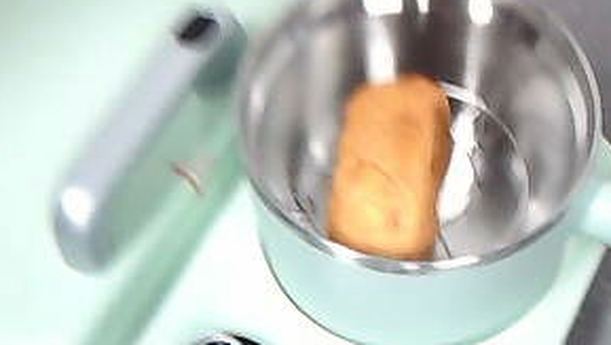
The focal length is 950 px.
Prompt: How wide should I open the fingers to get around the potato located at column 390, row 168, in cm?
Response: About 4.7 centimeters.

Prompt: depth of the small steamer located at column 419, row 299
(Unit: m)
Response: About 0.397 meters.

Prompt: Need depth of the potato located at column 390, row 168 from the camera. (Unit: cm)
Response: About 39.4 centimeters.

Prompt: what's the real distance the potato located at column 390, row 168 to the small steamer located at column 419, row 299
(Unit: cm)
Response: About 5.6 centimeters.

